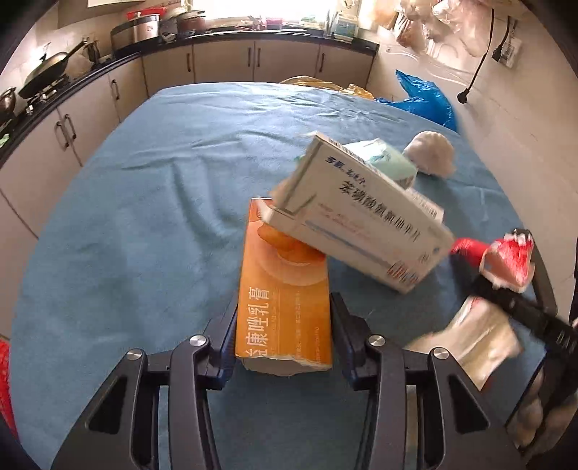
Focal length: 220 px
- whats closer to the camera point (231, 356) or the blue tablecloth located at (145, 217)
- point (231, 356)
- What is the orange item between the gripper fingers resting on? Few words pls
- the cloth-covered table
- Which one is more distant from the lens: point (221, 332) or point (334, 362)?
- point (334, 362)
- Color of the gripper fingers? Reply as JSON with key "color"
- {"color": "black"}
- Is it point (218, 141) or the spot located at (284, 300) that's closer to the camera?
- the spot located at (284, 300)
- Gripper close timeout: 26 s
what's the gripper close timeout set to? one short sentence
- The gripper close timeout is 26 s.
- Between point (305, 216) and point (176, 225), which is at greater depth?
- point (176, 225)
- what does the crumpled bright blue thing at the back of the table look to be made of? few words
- thin plastic
